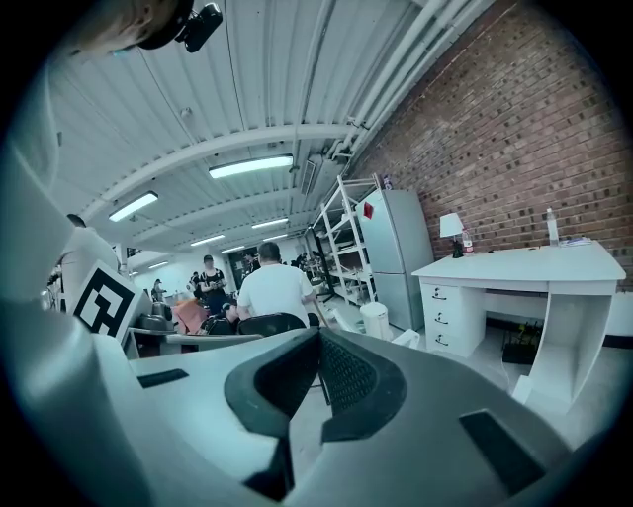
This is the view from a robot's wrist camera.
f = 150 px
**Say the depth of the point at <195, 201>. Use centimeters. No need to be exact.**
Approximately 258 centimeters.

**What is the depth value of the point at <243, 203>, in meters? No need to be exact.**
Approximately 3.21 meters.

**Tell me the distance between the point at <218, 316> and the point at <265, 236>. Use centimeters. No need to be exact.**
Approximately 319 centimeters.

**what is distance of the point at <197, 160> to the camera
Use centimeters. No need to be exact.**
Approximately 165 centimeters.

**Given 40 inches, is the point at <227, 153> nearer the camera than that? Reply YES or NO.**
NO.

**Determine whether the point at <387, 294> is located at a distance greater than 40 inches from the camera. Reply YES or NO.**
YES.

